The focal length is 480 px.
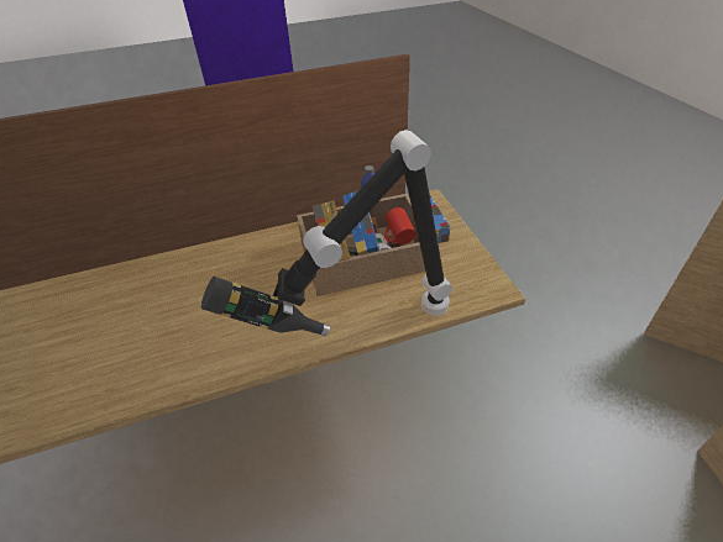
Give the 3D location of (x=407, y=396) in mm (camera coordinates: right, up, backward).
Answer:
(187, -512, -1962)

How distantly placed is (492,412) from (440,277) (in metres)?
0.86

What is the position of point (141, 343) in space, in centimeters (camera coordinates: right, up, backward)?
(-61.6, -20.3, -136.2)

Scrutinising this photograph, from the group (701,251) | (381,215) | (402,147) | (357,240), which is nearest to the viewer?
(402,147)

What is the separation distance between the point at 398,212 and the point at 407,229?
0.241 ft

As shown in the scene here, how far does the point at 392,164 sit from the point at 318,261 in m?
0.25

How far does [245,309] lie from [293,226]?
0.70 meters

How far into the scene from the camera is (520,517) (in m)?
1.62

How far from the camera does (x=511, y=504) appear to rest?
165.4 centimetres

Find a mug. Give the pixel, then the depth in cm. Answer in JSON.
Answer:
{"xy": [399, 226], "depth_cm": 147.9}

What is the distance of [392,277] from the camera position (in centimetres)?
149.8

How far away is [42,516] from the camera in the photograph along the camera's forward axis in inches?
66.61

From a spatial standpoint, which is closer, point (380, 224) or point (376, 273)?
point (376, 273)

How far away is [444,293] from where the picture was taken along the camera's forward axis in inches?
52.66

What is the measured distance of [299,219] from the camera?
1.54m

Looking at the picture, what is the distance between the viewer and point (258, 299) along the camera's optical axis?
3.526ft

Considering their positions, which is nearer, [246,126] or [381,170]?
[381,170]

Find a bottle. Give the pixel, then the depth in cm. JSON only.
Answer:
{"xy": [255, 308], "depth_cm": 106.6}

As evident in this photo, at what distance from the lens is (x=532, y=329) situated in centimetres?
218.2
